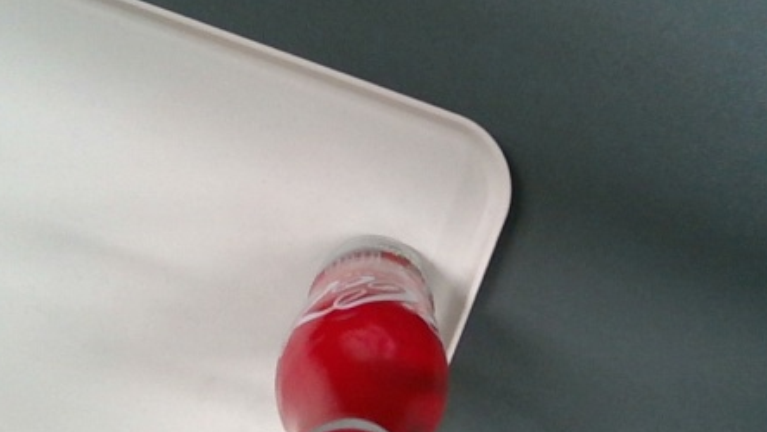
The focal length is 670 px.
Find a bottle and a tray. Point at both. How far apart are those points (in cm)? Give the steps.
Bottle: at (361, 379), depth ≈ 16.4 cm
Tray: at (92, 192), depth ≈ 31.7 cm
Gap across the image ≈ 14.6 cm
Depth gap = 31.7 − 16.4 = 15.3 cm
Total distance = √(gap across the image² + depth gap²) = √(14.6² + 15.3²) = 21.1 cm
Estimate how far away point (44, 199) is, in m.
0.319
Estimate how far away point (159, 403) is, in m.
0.319
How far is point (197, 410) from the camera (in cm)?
31.8
